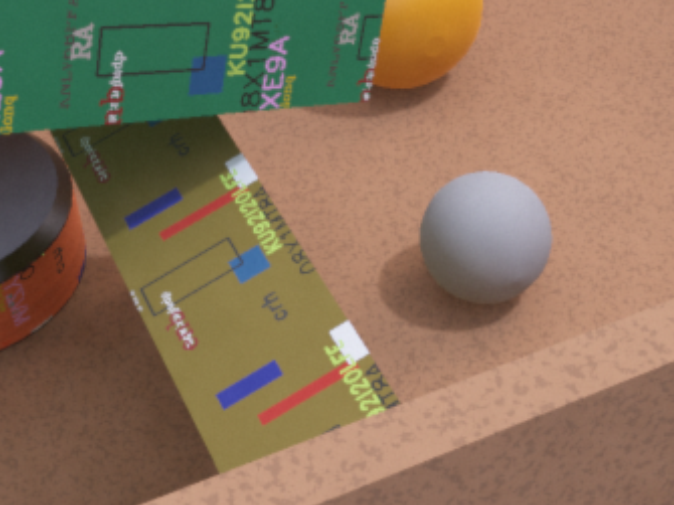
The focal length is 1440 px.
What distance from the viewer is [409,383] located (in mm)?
433

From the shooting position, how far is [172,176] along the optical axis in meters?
0.36

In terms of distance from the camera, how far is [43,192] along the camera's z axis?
44.9 centimetres

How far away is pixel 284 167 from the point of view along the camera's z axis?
50.6cm

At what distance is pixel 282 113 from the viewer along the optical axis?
0.53m

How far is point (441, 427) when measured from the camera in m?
0.21

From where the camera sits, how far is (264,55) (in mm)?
336
